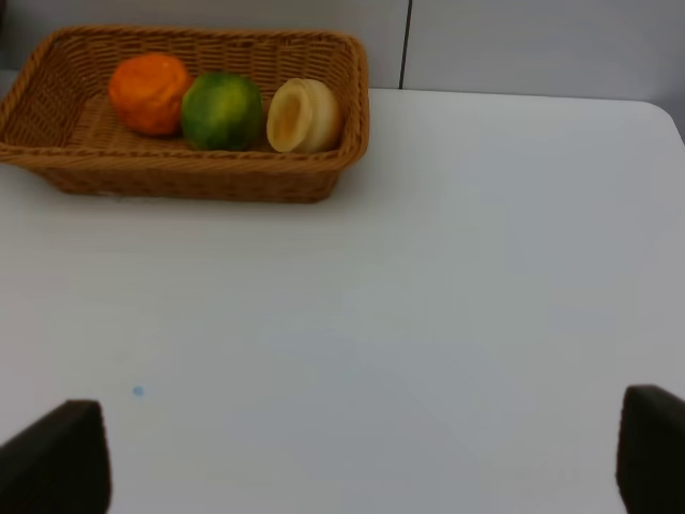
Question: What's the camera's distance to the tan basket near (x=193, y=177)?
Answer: 19.8 inches

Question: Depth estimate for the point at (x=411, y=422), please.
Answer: 16.2 inches

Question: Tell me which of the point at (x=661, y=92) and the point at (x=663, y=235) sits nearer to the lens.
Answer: the point at (x=663, y=235)

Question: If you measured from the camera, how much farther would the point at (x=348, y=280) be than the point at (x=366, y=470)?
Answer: 4.0 inches

